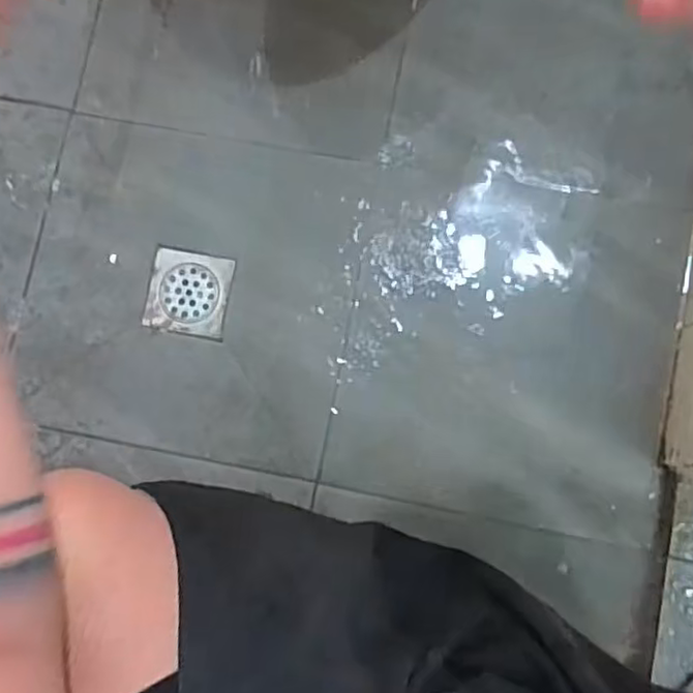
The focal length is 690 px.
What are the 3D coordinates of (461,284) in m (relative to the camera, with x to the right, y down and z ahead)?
(0.138, -0.074, 0.826)

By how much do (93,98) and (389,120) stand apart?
0.38 m

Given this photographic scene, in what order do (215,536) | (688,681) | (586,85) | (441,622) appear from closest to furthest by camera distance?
(215,536), (441,622), (688,681), (586,85)

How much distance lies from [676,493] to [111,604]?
62.4 cm

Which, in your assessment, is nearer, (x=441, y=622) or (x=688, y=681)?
(x=441, y=622)

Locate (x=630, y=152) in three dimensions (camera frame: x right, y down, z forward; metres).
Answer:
(0.338, -0.231, 0.822)

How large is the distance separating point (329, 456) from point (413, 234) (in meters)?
0.29

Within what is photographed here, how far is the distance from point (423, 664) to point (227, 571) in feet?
0.60

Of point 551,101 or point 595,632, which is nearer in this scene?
point 595,632

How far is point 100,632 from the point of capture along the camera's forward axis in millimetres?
381

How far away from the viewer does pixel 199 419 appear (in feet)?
2.73

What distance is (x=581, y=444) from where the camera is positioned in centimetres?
79.3

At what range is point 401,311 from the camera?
2.719 feet

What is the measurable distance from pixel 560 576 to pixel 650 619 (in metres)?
0.10

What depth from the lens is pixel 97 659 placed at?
0.38 meters

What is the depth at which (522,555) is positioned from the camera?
2.580 ft

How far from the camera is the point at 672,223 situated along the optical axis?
0.82m

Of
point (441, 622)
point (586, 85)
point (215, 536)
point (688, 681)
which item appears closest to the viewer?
point (215, 536)

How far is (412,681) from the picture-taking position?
501 millimetres

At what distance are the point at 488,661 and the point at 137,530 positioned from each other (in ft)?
1.00

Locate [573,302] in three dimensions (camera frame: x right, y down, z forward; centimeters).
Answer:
(26.8, -5.2, 81.5)

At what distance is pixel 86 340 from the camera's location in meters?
0.84

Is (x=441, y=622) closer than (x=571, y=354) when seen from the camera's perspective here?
Yes
